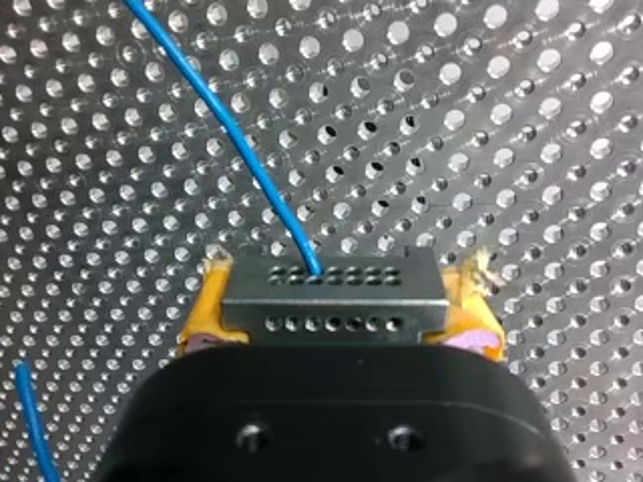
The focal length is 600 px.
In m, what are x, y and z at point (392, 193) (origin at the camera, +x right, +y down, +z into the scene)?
(0.035, -0.023, 0.296)

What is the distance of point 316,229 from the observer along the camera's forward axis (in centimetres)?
31.6

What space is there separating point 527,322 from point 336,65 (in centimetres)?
16.2

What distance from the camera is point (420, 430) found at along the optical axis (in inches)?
2.88

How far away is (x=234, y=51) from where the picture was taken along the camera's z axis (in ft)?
0.923

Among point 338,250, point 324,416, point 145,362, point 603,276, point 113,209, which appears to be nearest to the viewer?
point 324,416

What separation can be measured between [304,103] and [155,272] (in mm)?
144

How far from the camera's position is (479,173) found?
279 mm

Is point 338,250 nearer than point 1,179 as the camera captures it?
Yes

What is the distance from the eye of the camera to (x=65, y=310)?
0.394m

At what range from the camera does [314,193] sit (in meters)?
0.307

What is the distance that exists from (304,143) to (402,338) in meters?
0.192

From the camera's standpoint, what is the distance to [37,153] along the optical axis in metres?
0.342

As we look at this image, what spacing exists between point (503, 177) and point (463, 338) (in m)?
0.177

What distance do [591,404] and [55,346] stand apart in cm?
34.0

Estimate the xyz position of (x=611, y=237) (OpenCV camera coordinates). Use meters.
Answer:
(0.134, -0.001, 0.277)

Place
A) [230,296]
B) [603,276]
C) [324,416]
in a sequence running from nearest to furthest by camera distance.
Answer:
[324,416], [230,296], [603,276]

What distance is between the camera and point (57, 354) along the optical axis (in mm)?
417

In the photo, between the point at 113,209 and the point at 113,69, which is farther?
the point at 113,209

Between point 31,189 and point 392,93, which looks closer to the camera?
point 392,93

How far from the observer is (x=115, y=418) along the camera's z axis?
1.422 feet

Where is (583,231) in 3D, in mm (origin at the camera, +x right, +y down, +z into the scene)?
(122, -4, 279)

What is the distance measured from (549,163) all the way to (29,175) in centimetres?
28.0
